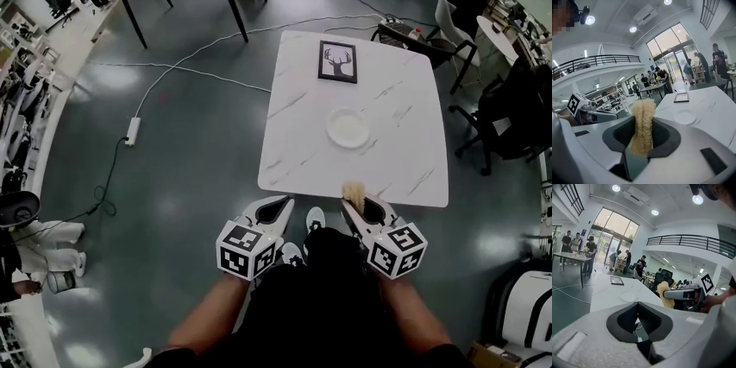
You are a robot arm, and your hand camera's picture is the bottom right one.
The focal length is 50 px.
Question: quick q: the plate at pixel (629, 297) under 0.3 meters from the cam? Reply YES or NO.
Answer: NO

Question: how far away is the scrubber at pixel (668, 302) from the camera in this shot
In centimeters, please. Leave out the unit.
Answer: 17.6

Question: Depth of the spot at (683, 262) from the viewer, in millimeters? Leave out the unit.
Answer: 4060

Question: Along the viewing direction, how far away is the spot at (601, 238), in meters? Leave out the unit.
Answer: 2.850

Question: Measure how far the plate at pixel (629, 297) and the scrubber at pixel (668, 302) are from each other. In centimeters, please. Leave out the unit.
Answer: 37.1

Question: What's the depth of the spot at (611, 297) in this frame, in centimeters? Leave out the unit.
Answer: 36.1

